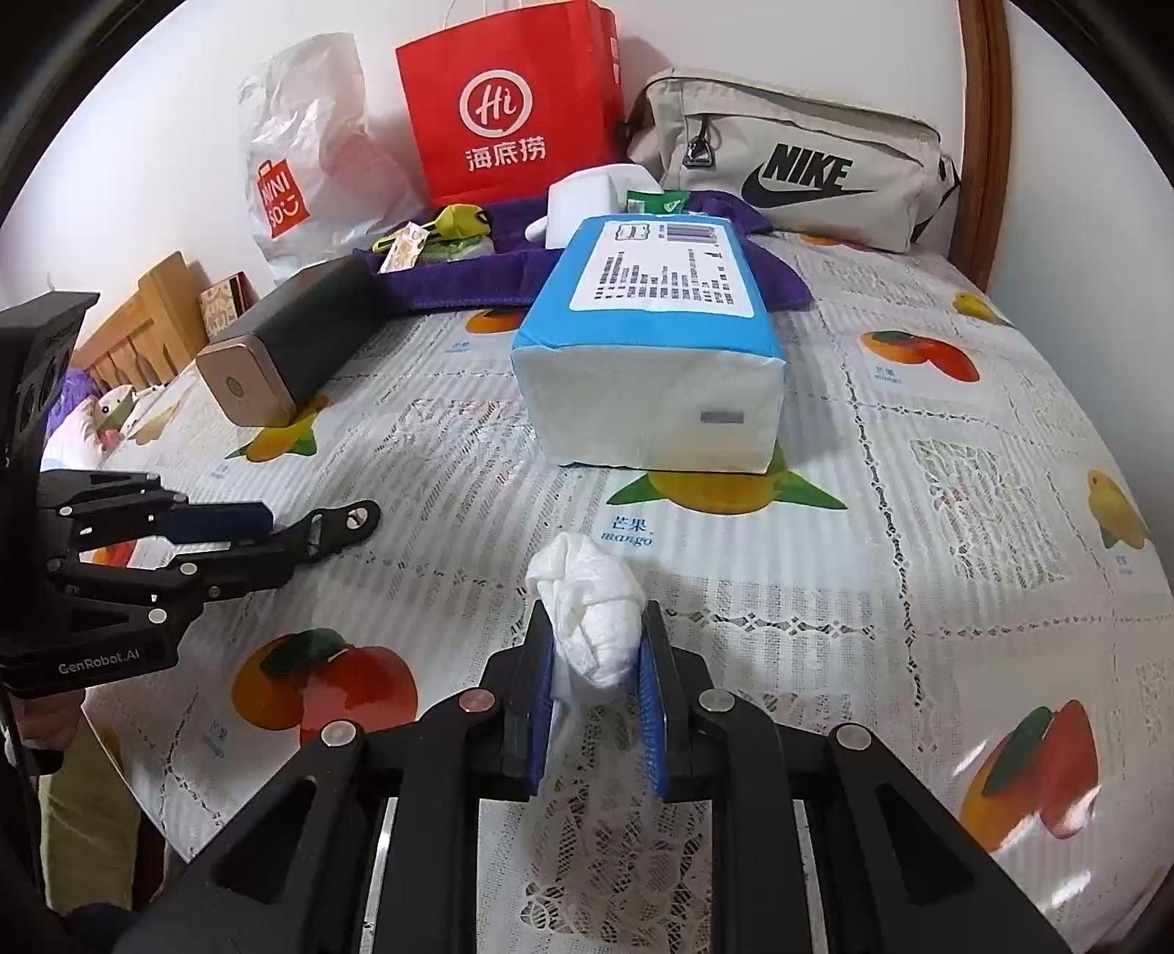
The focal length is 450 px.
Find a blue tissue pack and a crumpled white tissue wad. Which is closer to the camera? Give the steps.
Blue tissue pack: at (654, 353), depth ≈ 13.2 cm
Crumpled white tissue wad: at (591, 617), depth ≈ 10.3 cm
Compare the depths: 10.3 < 13.2
Closer to the camera: crumpled white tissue wad
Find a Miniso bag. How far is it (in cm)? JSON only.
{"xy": [294, 177], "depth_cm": 33.3}
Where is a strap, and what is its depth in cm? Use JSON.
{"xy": [334, 525], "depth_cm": 16.4}
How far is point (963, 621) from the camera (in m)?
0.112
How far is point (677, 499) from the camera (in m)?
0.160
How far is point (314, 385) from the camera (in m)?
0.241
